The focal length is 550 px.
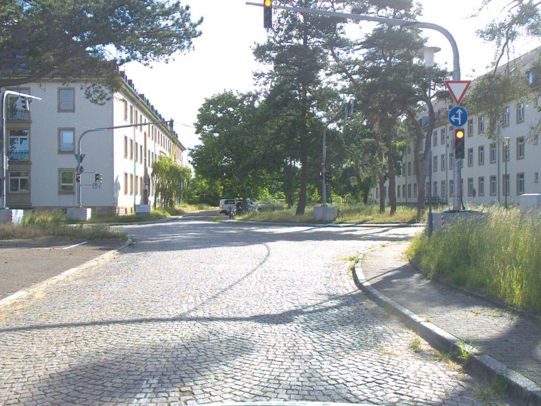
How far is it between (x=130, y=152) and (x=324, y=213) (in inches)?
1031

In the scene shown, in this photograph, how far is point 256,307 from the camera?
807 centimetres

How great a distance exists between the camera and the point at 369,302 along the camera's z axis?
867 cm

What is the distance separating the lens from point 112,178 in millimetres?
48594

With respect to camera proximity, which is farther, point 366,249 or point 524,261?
point 366,249

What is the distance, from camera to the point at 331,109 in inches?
1638

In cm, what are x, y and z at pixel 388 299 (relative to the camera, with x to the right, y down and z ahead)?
(182, 142, 850)

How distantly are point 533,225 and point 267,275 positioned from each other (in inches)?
207

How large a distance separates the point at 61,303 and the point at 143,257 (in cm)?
698

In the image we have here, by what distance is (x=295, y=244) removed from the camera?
19834mm

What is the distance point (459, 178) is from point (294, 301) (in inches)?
2664

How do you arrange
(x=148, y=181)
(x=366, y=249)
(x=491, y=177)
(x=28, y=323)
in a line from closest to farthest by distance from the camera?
(x=28, y=323) → (x=366, y=249) → (x=491, y=177) → (x=148, y=181)

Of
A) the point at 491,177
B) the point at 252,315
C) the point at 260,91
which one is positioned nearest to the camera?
the point at 252,315

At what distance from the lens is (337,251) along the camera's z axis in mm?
17507

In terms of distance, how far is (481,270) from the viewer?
348 inches

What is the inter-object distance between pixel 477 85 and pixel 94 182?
37.2m

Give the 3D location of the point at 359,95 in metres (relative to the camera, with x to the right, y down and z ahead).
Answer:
(6.12, -7.05, 37.67)

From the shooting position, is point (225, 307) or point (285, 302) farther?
point (285, 302)

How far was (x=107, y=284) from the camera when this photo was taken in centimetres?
1034

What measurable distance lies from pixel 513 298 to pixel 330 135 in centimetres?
3408

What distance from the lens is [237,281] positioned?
415 inches

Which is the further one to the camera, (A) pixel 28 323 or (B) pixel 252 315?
(B) pixel 252 315

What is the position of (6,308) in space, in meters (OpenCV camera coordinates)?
(-4.23, 1.61, 8.66)
